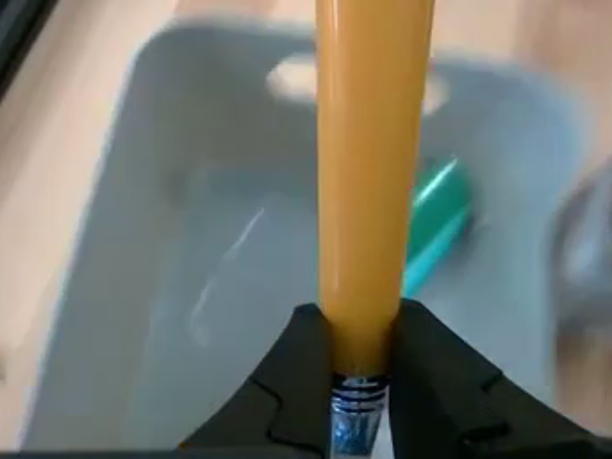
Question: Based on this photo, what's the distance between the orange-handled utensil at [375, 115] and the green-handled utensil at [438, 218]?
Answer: about 15.0 cm

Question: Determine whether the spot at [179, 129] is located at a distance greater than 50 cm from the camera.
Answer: nope

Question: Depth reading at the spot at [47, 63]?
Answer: about 25.2 cm

